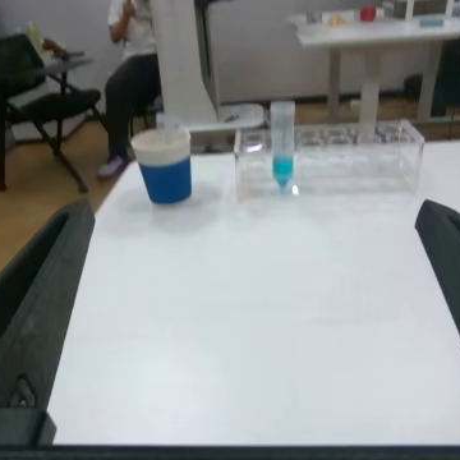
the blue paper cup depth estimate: 55.0 cm
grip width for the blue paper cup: 6.2 cm
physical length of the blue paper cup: 9.7 cm
